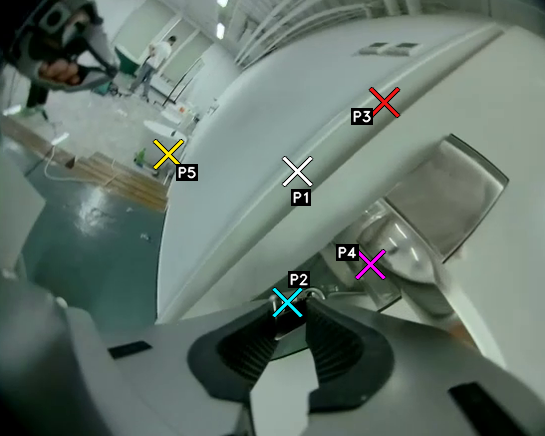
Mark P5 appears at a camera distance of 2211 millimetres.
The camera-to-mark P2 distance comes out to 95 millimetres.
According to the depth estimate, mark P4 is 96 millimetres from the camera.
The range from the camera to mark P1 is 231 millimetres.
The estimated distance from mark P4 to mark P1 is 177 millimetres.
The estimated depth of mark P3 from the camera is 165 millimetres.
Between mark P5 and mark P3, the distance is 2935 millimetres.
